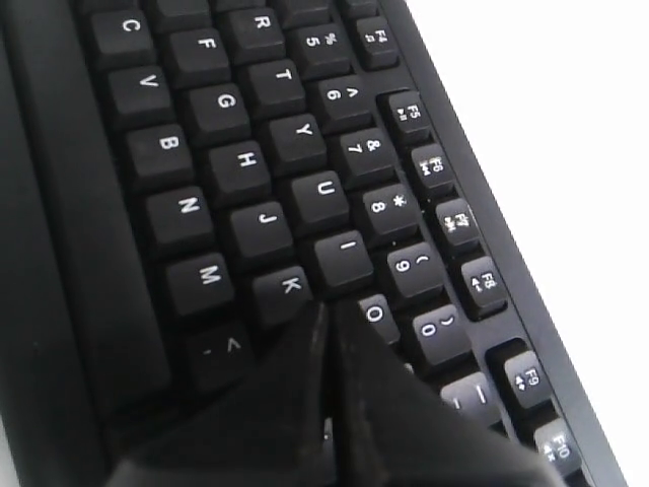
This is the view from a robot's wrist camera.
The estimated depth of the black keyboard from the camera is 136 millimeters.
